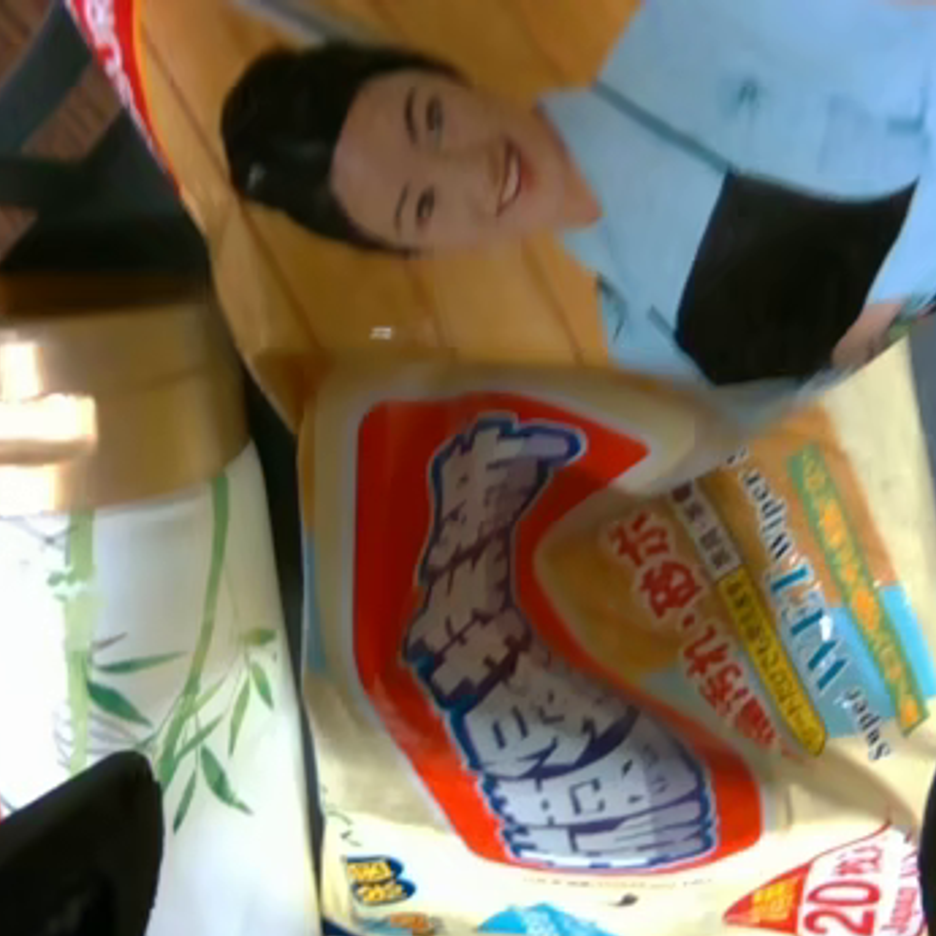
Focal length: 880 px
**Gripper needs to go left or right to reach the white Pantene bottle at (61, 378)?**
Left

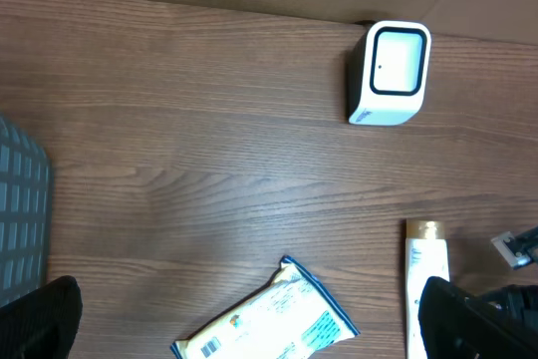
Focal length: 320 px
**Gripper needs to go left or right to reach the white barcode scanner?**
Right

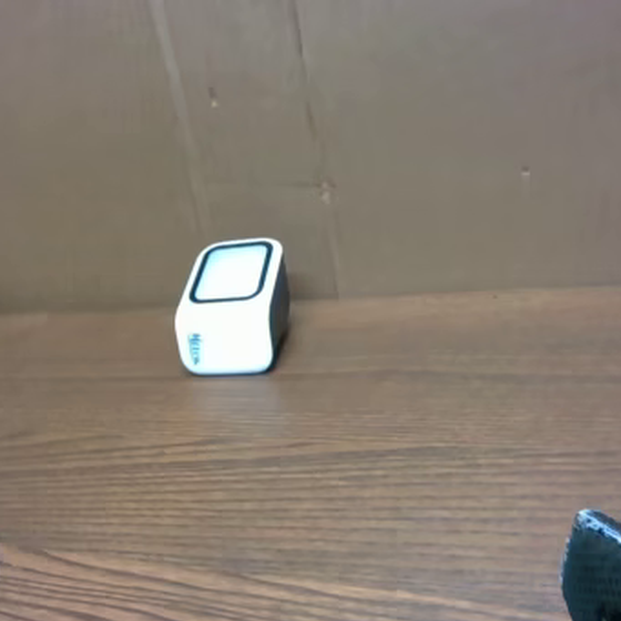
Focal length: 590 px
**Gripper needs to go left or right to reach the white barcode scanner?**
Left

